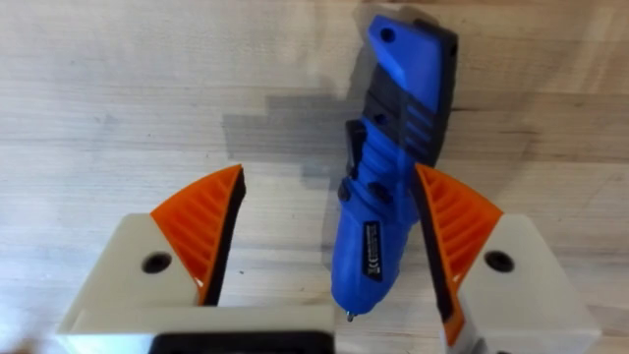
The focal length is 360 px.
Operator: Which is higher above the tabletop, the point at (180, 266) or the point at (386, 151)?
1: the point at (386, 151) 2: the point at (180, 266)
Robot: 2
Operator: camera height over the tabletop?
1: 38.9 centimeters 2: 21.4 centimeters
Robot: 2
